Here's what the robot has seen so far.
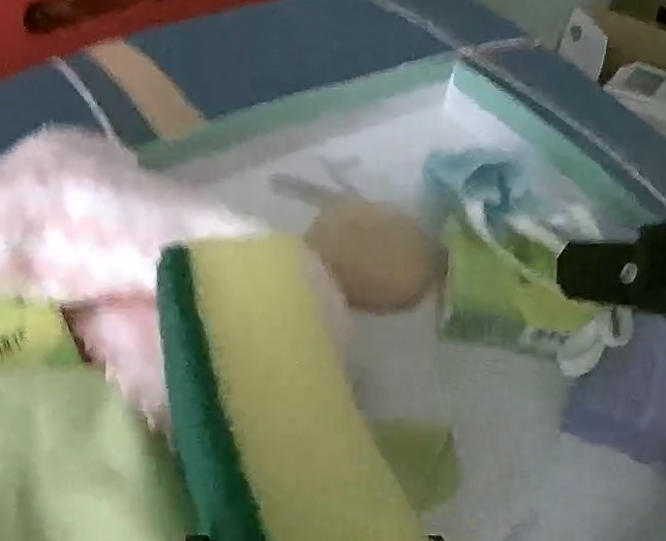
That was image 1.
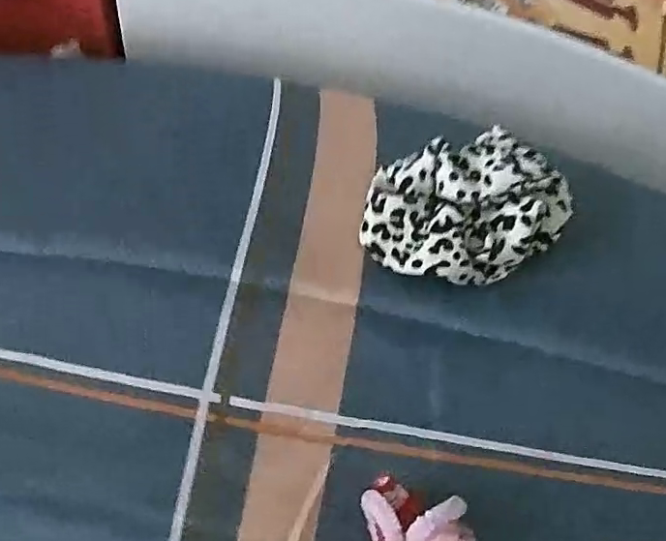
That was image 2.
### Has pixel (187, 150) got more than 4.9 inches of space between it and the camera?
Yes

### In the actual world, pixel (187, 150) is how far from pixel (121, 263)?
It comes to 2.4 inches.

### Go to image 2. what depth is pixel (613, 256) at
I'd estimate 10.3 inches.

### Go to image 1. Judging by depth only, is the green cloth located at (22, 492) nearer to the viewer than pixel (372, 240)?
Yes

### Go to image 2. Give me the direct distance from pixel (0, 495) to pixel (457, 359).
I get 6.8 inches.

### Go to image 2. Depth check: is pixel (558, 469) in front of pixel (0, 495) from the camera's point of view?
No

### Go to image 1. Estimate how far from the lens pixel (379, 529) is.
4.0 inches or so.

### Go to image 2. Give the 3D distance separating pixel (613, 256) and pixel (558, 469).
Somewhere around 4.3 inches.

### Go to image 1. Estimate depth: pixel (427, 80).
About 12.1 inches.

